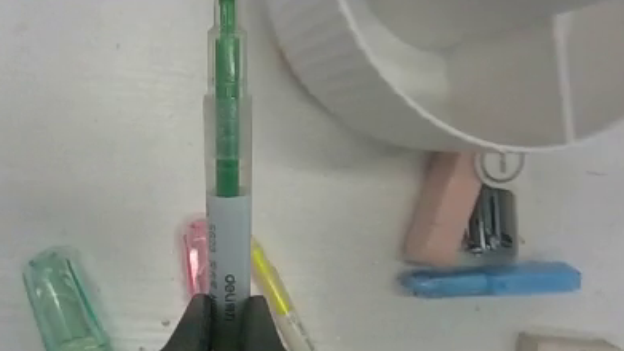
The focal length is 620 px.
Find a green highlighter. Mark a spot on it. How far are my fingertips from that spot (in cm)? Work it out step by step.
Where the fingertips would meet: pixel (225, 342), depth ≈ 14.8 cm
Green highlighter: pixel (78, 350), depth ≈ 25.8 cm
Forward = object depth - fingertip depth = 25.8 - 14.8 = 11.0 cm
Right of the fingertips ≈ -6.7 cm
Down from the fingertips ≈ 2.2 cm
Distance = sqrt(forward^2 + right^2 + down^2) = sqrt(11.0^2 + (-6.7)^2 + 2.2^2) = 13.1 cm
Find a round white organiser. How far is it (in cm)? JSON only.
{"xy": [447, 27], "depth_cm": 22.6}
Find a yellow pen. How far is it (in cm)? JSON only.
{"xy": [267, 270], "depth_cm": 28.0}
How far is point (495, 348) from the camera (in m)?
0.32
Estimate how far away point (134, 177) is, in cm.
26.5
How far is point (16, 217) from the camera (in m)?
0.26
